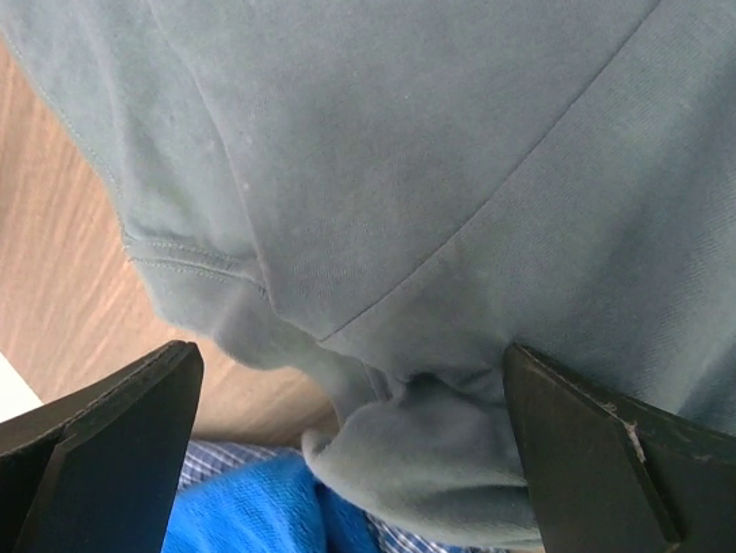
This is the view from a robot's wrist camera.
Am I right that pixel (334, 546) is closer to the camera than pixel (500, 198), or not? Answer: no
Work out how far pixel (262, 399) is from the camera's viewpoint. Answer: Its depth is about 22.7 cm.
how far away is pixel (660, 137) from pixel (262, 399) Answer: I get 17.8 cm.
